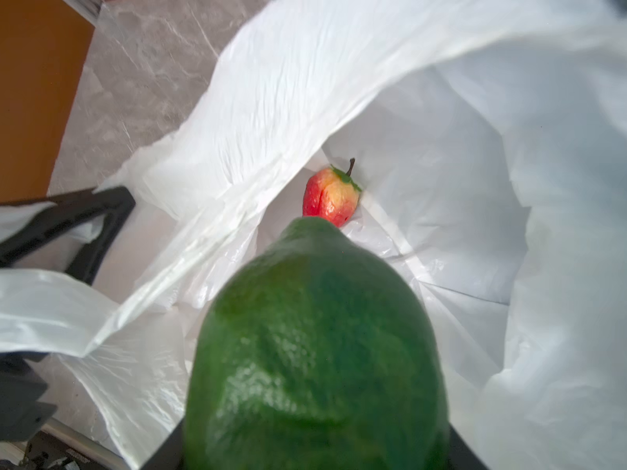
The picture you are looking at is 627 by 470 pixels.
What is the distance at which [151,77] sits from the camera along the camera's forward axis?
0.459 metres

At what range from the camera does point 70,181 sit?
48.3cm

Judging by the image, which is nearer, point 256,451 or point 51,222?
point 256,451

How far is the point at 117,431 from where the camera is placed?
14.3 cm

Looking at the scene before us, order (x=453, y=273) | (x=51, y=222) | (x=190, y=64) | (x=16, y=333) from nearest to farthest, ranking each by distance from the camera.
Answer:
(x=16, y=333), (x=51, y=222), (x=453, y=273), (x=190, y=64)

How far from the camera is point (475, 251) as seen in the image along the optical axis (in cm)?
24.9

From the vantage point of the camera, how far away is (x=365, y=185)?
0.971ft

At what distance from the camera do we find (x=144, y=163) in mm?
164

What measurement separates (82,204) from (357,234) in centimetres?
22.7

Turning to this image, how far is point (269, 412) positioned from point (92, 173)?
22.84 inches

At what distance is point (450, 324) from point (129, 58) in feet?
2.153

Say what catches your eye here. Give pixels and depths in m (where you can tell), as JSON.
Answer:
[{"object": "green fruit", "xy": [314, 346]}, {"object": "red fruit", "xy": [332, 196], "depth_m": 0.267}]

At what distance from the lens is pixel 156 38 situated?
0.473 meters

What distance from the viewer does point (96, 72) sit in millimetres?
516

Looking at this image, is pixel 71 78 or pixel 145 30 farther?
pixel 71 78

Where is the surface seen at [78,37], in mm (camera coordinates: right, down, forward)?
(-499, -393, 558)

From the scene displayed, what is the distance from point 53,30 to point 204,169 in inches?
27.15

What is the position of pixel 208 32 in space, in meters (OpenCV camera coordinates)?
(-0.173, -0.312, 0.431)
